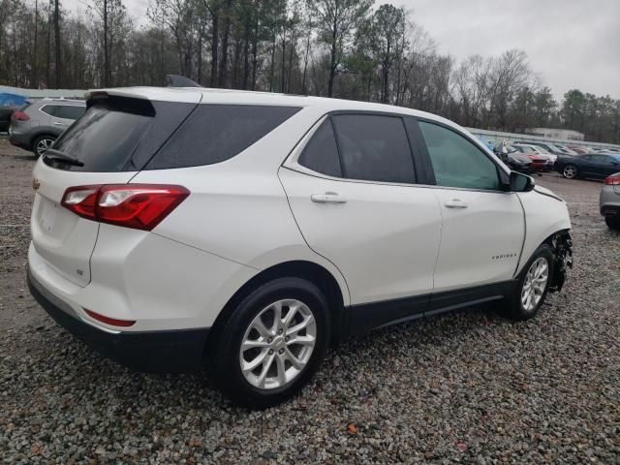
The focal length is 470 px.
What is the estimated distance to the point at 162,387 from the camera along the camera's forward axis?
2.73 meters

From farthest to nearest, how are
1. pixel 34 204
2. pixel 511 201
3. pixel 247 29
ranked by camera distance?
pixel 247 29
pixel 511 201
pixel 34 204

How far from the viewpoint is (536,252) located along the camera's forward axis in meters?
4.09

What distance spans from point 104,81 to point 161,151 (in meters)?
46.5

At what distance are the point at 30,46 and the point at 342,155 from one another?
4801 cm

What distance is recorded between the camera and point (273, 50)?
49.5m

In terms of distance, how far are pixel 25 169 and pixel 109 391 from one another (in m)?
11.2

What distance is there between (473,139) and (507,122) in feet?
232

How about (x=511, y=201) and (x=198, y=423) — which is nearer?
(x=198, y=423)

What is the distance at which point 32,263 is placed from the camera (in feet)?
8.71

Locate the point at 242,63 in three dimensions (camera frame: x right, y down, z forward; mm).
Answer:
(-6629, -16643, 45875)

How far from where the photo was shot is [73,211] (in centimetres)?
220

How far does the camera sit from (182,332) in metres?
2.18

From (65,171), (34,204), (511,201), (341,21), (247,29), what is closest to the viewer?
(65,171)

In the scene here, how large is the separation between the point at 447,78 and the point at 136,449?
239 ft

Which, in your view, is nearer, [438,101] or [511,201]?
[511,201]

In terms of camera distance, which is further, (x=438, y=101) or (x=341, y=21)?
(x=438, y=101)

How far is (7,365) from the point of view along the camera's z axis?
2.84 meters

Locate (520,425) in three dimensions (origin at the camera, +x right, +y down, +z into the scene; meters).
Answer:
(1.20, 1.10, 2.65)

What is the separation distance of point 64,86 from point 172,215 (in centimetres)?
4491

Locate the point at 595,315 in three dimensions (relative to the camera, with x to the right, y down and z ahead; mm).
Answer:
(2760, 801, 4508)

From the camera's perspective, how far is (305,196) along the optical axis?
2479 millimetres

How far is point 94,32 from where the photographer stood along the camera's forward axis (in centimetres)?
4384
